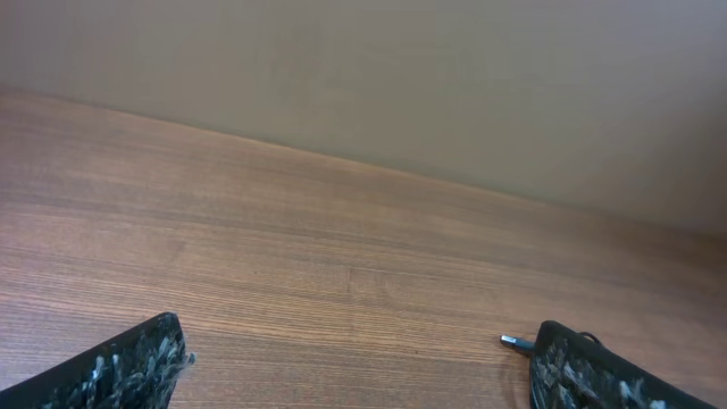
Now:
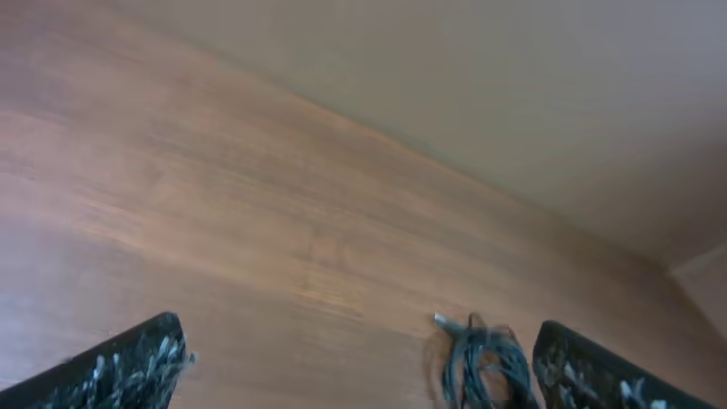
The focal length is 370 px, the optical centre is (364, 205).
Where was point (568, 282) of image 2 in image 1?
[637, 275]
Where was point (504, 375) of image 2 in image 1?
hidden
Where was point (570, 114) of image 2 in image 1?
[582, 103]
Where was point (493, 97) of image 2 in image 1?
[498, 105]
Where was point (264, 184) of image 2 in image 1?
[288, 236]
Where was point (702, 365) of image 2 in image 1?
out of view
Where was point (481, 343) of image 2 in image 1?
hidden
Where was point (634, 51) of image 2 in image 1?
[628, 26]
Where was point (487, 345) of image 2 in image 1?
hidden
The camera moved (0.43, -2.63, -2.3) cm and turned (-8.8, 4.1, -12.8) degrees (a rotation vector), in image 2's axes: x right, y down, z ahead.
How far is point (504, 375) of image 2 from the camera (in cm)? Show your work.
In image 1: hidden, so can't triangulate
Depth by eye ≈ 39.2 cm
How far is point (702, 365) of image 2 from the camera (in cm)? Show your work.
In image 1: out of view, so can't triangulate
Depth by eye ≈ 65.0 cm
